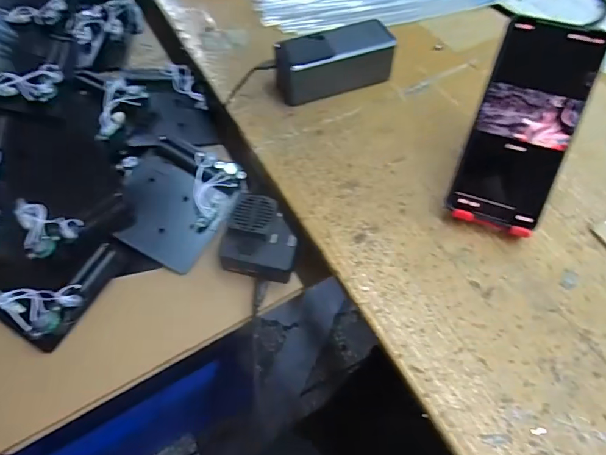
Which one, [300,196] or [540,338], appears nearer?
[540,338]

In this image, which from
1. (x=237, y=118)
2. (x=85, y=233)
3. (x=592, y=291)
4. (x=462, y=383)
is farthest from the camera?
(x=237, y=118)

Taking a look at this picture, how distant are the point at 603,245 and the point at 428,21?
373mm

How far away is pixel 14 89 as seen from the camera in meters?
0.492

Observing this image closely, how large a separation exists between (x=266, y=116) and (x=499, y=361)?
330mm

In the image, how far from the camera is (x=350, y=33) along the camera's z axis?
18.78 inches

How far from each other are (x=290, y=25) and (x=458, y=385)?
477 millimetres

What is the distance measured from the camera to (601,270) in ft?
1.199

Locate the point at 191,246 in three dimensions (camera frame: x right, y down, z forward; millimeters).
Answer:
(-117, 20, 455)

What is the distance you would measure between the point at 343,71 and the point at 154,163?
0.751ft

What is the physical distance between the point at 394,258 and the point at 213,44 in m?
0.370

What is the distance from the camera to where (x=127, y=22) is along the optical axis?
0.652m

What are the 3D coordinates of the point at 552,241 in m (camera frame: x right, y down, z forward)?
(0.220, 0.013, 0.383)

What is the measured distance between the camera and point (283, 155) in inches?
17.53

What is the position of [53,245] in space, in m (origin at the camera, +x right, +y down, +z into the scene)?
(-0.234, 0.017, 0.407)

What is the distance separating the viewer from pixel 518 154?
360mm

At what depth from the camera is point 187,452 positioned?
3.332 feet

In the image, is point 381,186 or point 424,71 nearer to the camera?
point 381,186

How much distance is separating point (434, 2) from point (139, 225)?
1.651 ft

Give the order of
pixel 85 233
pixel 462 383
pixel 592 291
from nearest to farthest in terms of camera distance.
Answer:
1. pixel 462 383
2. pixel 592 291
3. pixel 85 233

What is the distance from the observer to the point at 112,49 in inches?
24.58

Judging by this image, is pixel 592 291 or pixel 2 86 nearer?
pixel 592 291

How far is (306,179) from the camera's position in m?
0.426
